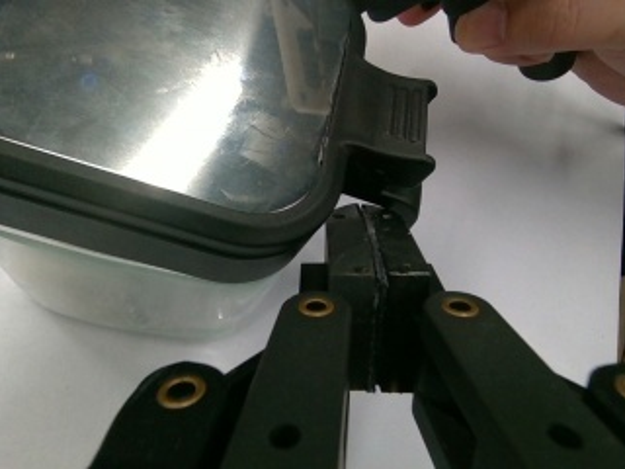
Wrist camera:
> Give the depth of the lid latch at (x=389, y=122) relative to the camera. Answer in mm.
86 millimeters
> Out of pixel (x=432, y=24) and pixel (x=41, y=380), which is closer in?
pixel (x=41, y=380)
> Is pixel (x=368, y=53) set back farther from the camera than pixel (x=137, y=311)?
yes
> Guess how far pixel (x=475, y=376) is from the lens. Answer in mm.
58 millimeters
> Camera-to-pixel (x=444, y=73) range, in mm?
234 millimeters
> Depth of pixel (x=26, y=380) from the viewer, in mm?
120 millimeters
